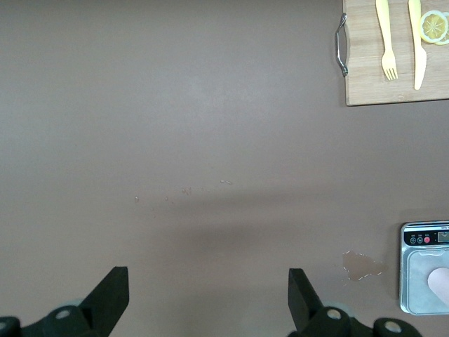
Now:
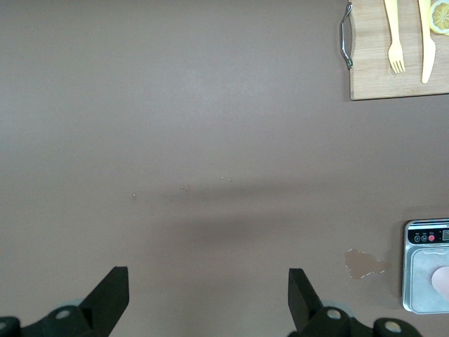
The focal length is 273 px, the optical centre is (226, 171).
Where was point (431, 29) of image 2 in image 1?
[421, 38]
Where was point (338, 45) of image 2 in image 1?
[333, 54]
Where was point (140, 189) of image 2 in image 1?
[143, 192]
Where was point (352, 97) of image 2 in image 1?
[348, 103]
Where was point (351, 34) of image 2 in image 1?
[345, 42]
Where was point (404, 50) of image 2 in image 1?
[397, 59]
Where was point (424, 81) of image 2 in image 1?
[417, 88]
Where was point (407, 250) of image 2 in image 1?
[403, 252]
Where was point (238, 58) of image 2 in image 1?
[237, 66]
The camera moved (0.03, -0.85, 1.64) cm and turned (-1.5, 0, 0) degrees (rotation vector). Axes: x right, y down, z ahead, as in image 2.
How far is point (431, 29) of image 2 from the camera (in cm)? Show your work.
Same point in image 1: (421, 38)
Lens distortion: small
Corrected for the turn = (421, 38) rotated by (1.5, 0, 0) degrees = (424, 29)
Shift in x = 424 - 431 = -7 px, too small to triangulate
Estimated depth ≈ 51.4 cm
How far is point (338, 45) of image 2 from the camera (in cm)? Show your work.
Same point in image 1: (333, 54)
Lens distortion: small
Corrected for the turn = (333, 54) rotated by (1.5, 0, 0) degrees = (334, 45)
Shift in x = 334 - 338 = -4 px, too small to triangulate
Estimated depth ≈ 52.3 cm
